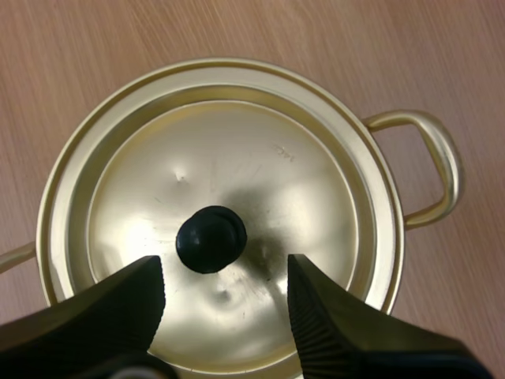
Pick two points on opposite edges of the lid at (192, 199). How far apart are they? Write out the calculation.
True size ≈ 17.1 cm
Edges: (75, 132), (387, 310)
Size in pixels = √((387 - 75)² + (310 - 132)²) = 359 px
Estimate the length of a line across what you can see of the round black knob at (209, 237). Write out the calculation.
True size ≈ 2.3 cm
Edges: (194, 214), (227, 264)
Size in pixels = √((227 - 194)² + (264 - 214)²) = 60 px
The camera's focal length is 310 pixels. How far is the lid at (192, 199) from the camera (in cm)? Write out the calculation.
Distance = focal length · true size / size in pixels = 310 · 17.1 / 359 = 14.8 cm
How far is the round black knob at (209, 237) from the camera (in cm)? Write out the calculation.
Distance = focal length · true size / size in pixels = 310 · 2.3 / 60 = 11.9 cm
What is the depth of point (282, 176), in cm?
14.8
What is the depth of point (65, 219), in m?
0.148
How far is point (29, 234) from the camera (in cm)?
21.5
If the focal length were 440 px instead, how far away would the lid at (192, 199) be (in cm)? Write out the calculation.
Distance = focal length · true size / size in pixels = 440 · 17.1 / 359 = 21.0 cm
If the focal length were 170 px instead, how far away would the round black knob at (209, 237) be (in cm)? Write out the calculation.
Distance = focal length · true size / size in pixels = 170 · 2.3 / 60 = 6.5 cm
